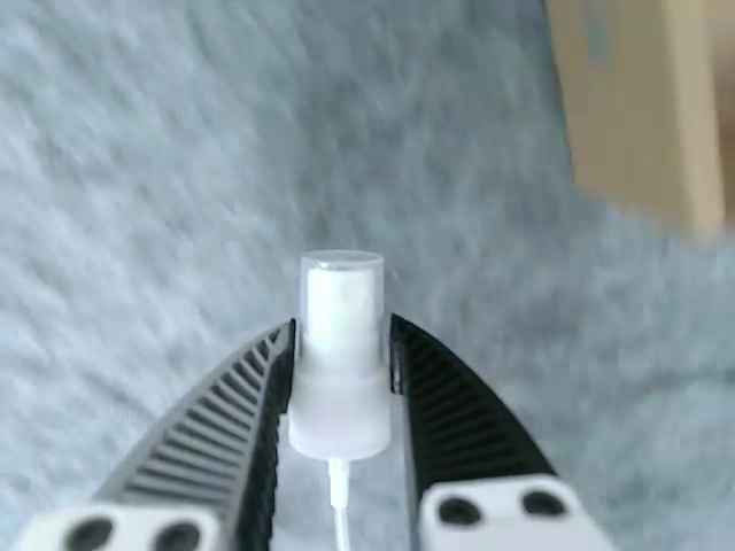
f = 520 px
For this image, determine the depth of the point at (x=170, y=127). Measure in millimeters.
129 mm

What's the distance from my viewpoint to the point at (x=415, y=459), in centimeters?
8.9 cm

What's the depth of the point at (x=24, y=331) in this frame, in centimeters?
15.0 cm

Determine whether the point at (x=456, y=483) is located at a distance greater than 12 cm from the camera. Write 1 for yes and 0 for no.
0

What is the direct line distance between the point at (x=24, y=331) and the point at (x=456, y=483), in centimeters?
13.3 cm

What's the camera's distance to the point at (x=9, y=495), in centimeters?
17.5 cm

